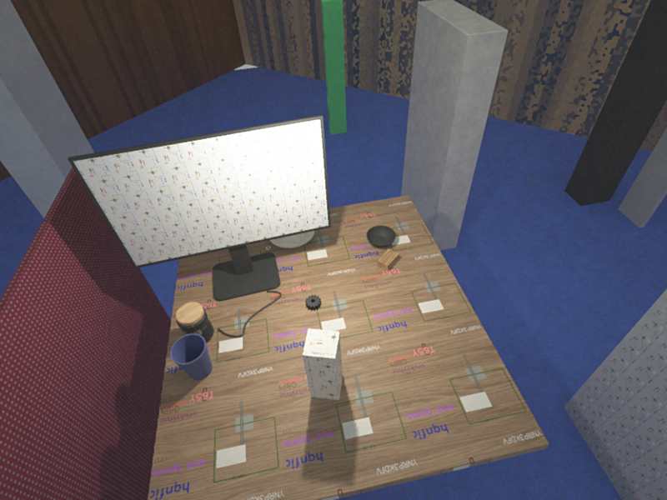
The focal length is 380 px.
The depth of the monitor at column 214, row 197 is 107 cm.
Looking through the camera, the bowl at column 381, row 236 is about 141 cm away.
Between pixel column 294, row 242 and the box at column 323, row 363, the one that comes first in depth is the box at column 323, row 363.
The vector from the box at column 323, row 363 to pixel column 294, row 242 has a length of 63 cm.
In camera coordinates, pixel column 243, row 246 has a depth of 122 cm.
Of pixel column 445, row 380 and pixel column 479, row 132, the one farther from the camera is pixel column 479, row 132.
